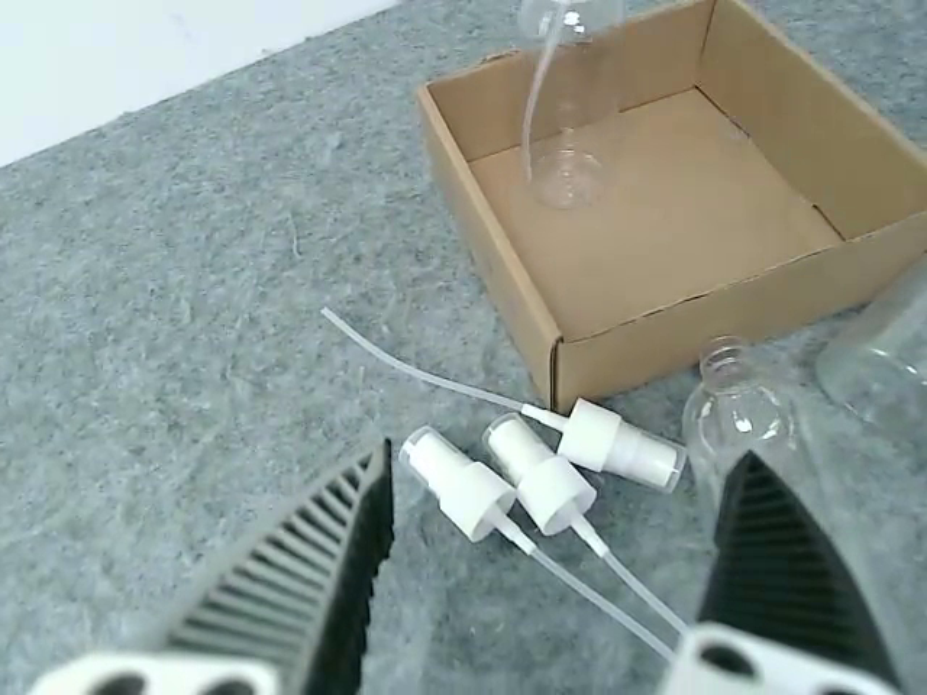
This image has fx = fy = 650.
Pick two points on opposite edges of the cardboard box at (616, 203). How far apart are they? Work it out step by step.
True span ≈ 18.1 cm
Edges: (473, 254), (876, 112)
Span in the image = sqrt((876 - 473)^2 + (254 - 112)^2) = 427 px
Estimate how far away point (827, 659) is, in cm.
7.3
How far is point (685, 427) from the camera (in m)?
0.250
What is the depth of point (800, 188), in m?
0.329
